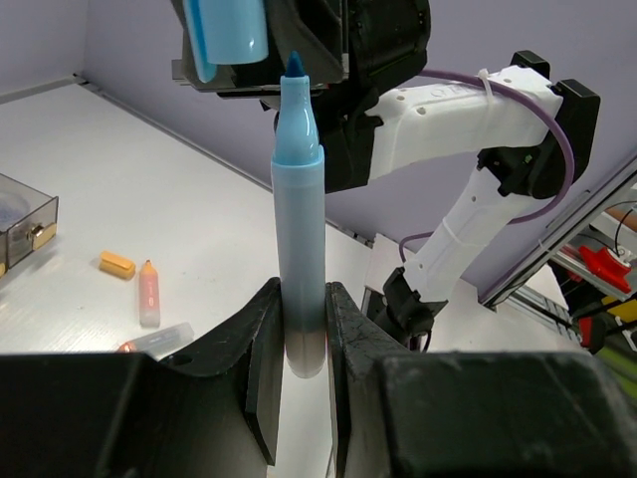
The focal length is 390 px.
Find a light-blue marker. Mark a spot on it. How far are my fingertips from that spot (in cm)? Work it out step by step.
Where the fingertips would meet: pixel (306, 287), depth ≈ 14.9 cm
Light-blue marker: pixel (297, 158), depth ≈ 9.6 cm
Forward = object depth − fingertip depth = 9.6 − 14.9 = -5.3 cm
Right of the fingertips ≈ 0.0 cm
Down from the fingertips ≈ -3.7 cm
Straight-line distance = √(forward² + right² + down²) = √((-5.3)² + 0.0² + (-3.7)²) = 6.5 cm
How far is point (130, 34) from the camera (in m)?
0.764
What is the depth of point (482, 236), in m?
0.469
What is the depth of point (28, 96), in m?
0.688
